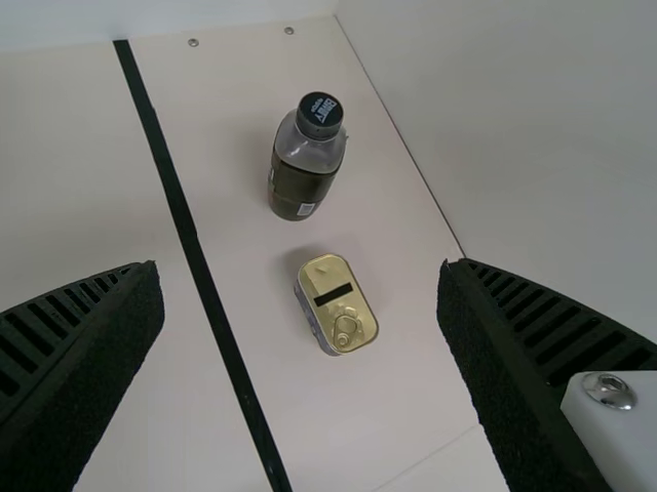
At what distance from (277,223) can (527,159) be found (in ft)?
0.91

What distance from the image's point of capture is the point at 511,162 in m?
0.42

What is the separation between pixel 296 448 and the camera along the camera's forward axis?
1.289ft

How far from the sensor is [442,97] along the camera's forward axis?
1.580 feet

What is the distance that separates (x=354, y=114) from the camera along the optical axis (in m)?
0.56

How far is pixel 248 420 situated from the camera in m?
0.39

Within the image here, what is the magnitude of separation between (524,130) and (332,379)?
1.052 ft

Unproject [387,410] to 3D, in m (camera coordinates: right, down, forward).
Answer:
(0.062, 0.176, 0.427)

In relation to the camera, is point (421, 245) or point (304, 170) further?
point (421, 245)

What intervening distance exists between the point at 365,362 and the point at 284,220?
0.19 metres

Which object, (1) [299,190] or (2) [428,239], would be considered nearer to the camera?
(1) [299,190]

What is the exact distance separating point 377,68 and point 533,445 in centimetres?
58.9

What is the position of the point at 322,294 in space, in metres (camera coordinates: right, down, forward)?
(-0.006, 0.050, 0.409)

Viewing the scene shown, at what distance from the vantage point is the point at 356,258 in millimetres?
484

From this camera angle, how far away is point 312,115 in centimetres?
33.9

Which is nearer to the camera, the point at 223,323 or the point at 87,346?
the point at 87,346

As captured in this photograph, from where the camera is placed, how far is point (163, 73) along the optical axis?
51.6 cm

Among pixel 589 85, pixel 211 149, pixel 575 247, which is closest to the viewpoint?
pixel 589 85

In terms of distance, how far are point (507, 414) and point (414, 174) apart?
0.50 meters

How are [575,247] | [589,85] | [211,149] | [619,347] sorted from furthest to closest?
[211,149] → [575,247] → [589,85] → [619,347]

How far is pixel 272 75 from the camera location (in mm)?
556

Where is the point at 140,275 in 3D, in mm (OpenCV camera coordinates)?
(-49, 8, 105)

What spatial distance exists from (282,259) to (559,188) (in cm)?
29.4
